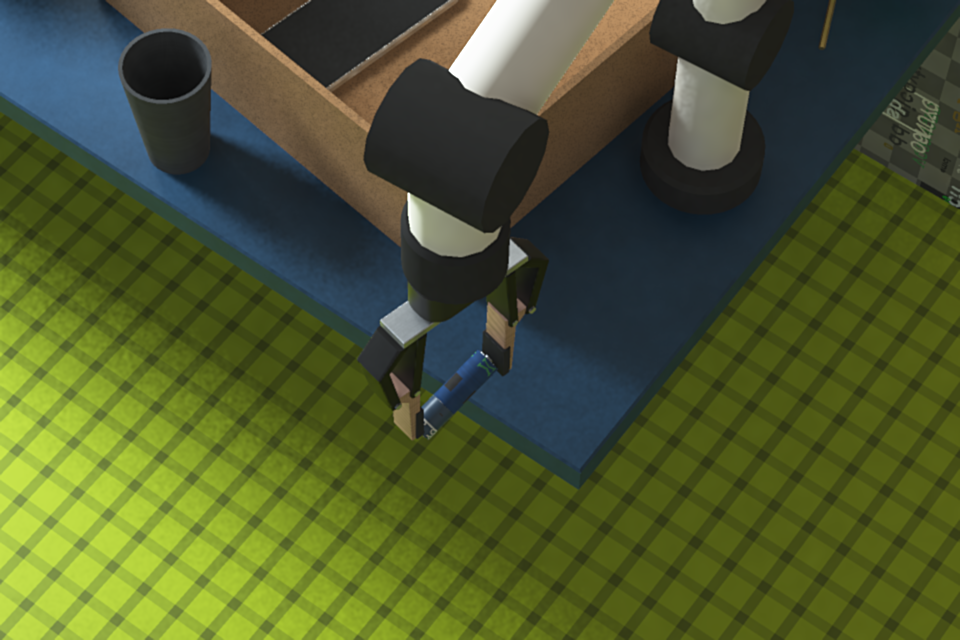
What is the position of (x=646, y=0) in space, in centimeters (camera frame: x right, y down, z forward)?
(13.4, -25.7, 200.0)

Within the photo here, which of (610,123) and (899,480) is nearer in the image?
(610,123)

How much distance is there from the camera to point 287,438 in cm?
247.6

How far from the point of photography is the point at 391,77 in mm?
1958

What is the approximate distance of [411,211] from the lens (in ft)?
4.672

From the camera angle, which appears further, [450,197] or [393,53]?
[393,53]

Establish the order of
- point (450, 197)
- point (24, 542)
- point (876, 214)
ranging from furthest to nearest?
point (876, 214) → point (24, 542) → point (450, 197)

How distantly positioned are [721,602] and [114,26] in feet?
2.734

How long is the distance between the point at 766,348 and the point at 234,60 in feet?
2.753

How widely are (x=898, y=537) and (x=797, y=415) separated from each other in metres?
0.162

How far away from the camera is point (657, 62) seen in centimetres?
190.3

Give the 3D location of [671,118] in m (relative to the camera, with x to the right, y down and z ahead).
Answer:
(0.143, -0.151, 1.860)

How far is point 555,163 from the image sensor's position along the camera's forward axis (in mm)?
1877

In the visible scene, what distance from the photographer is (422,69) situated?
137.6 cm

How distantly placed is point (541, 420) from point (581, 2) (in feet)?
1.579

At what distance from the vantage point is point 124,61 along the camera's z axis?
72.38 inches

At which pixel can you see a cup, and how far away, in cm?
(169, 78), 189.0 cm

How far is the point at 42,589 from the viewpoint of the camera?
2.390 m
